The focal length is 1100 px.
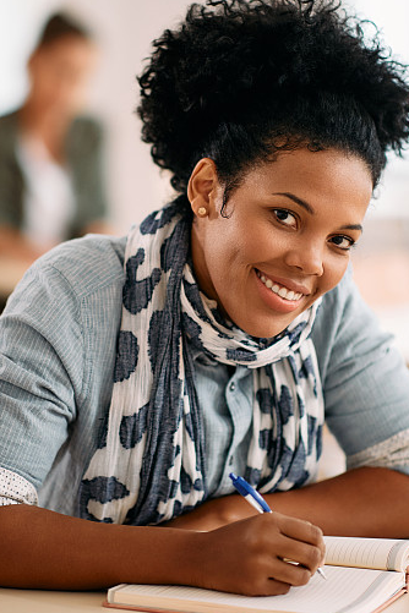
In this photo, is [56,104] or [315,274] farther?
[56,104]

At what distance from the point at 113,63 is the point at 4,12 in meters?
0.90

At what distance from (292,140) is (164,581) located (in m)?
0.46

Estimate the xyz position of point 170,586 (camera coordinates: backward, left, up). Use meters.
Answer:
(-1.05, 0.03, -0.26)

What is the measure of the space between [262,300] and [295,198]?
116mm

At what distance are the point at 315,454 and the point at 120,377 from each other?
0.28 meters

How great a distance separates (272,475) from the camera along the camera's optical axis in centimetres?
130

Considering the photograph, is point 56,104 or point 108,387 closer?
point 108,387

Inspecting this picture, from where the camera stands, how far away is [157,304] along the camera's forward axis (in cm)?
124

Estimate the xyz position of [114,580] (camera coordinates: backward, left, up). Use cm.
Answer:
(-106, 9, -26)

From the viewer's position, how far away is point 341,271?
1.19 meters

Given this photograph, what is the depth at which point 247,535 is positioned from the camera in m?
1.01

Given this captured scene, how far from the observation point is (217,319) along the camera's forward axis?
1.21m

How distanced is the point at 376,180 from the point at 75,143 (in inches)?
115

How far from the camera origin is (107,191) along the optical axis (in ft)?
13.7

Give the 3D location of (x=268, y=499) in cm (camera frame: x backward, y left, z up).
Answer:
(-126, -7, -22)

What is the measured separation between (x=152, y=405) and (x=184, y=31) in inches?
16.5

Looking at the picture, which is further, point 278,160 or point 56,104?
point 56,104

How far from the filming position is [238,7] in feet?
4.04

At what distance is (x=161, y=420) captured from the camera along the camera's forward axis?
47.7 inches

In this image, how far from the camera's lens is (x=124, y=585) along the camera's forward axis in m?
1.05
